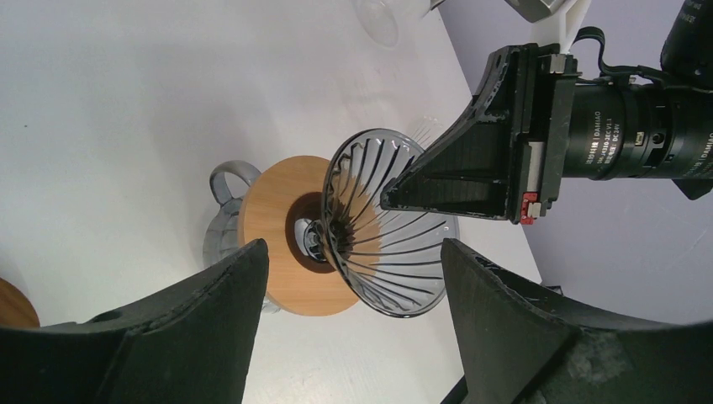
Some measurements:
What's the fingertip-to-target distance if the target is the cone seen at (395, 252) (cm)?
About 9.6 cm

